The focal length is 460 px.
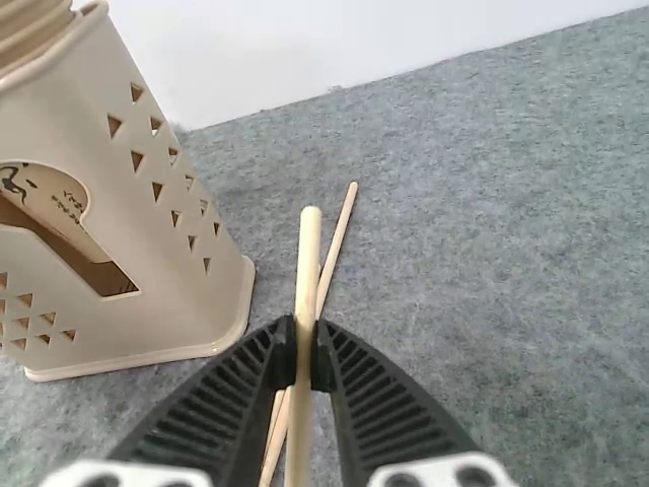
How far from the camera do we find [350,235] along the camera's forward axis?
0.940ft

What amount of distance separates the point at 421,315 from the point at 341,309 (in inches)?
1.72

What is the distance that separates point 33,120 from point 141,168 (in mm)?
46

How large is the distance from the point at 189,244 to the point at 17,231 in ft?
0.221

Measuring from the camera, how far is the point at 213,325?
242 millimetres

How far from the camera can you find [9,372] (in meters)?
0.281

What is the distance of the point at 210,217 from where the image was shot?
0.800 feet

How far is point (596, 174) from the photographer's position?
269mm

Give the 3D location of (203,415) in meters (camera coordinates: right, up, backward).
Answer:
(-0.025, -0.033, -0.089)

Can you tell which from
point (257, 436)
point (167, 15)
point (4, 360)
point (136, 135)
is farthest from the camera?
point (167, 15)

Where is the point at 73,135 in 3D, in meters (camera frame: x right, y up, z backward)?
(-0.090, 0.037, -0.158)

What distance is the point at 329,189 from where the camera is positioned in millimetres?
325

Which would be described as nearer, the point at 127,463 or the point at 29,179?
the point at 127,463

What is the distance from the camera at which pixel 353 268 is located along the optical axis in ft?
0.875

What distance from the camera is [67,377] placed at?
265mm

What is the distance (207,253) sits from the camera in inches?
9.16

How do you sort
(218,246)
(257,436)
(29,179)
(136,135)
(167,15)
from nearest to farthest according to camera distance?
(257,436) → (29,179) → (136,135) → (218,246) → (167,15)

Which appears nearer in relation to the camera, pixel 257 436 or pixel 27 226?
pixel 257 436

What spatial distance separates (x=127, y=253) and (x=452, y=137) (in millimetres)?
233

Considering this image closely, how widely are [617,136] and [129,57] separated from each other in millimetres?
279

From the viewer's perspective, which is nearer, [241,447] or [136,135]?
[241,447]

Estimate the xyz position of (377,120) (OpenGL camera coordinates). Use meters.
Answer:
(0.035, 0.101, -0.371)

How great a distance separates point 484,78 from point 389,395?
34.4cm
